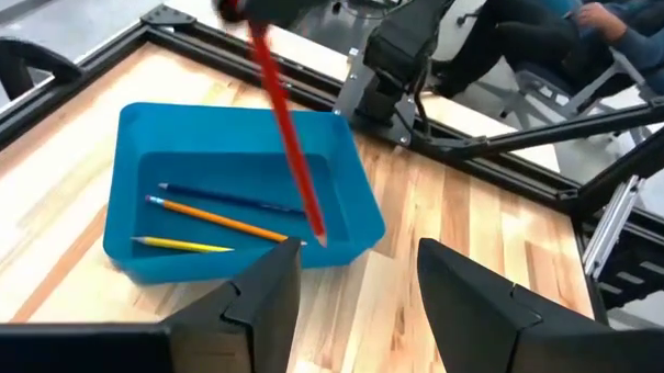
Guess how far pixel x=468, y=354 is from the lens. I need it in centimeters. About 8 cm from the camera.
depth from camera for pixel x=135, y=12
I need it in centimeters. 205 cm from the camera.
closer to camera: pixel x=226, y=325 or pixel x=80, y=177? Pixel x=226, y=325.
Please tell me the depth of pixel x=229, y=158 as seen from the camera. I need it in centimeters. Pixel x=229, y=158 sits about 45 cm away.
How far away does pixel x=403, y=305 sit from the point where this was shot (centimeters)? It's about 40 cm away.
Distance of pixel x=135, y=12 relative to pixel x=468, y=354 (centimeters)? It's about 251 cm.
